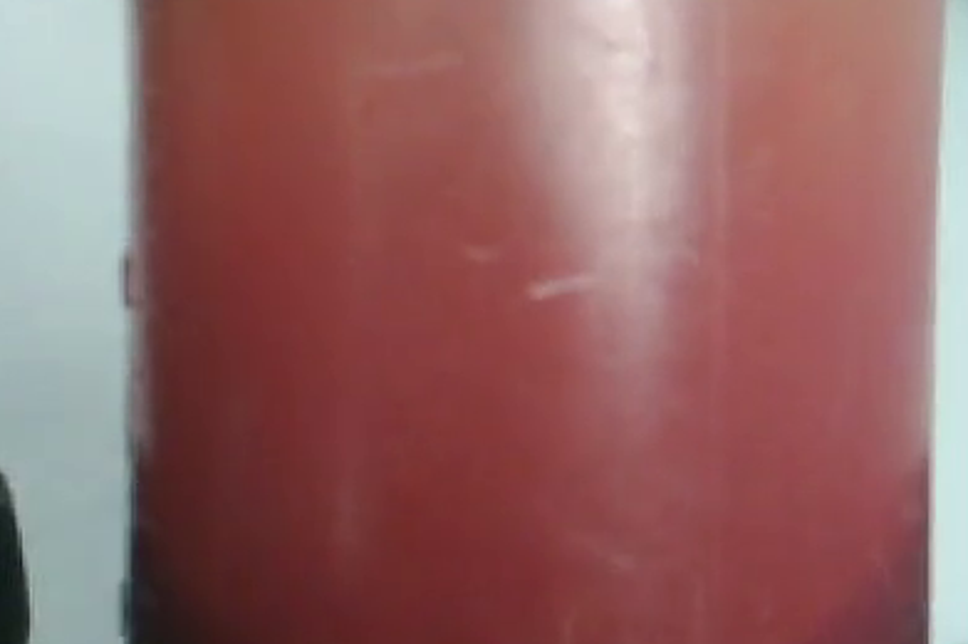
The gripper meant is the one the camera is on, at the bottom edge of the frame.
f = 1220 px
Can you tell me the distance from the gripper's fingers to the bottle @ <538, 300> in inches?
Estimated at 2.0 inches.
